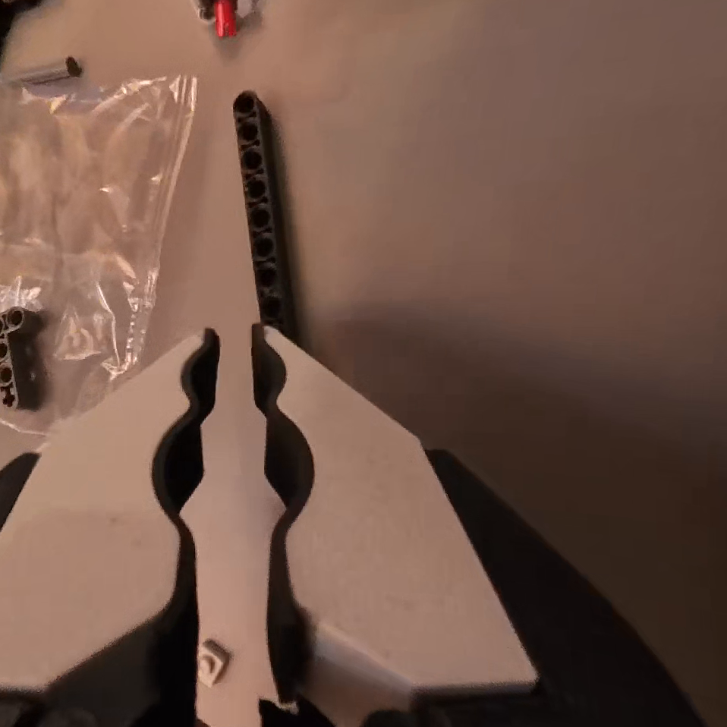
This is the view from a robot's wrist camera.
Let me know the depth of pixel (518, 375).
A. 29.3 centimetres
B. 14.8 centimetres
B. 14.8 centimetres
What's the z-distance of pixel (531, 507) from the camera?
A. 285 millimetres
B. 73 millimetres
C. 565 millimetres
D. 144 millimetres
D. 144 millimetres
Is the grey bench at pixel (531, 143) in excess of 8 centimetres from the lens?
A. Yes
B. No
A. Yes
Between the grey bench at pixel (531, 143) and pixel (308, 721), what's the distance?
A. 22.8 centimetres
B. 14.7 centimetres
B. 14.7 centimetres
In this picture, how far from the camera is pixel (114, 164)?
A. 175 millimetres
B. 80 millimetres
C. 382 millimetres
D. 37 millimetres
A. 175 millimetres
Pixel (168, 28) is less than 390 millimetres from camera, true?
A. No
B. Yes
B. Yes
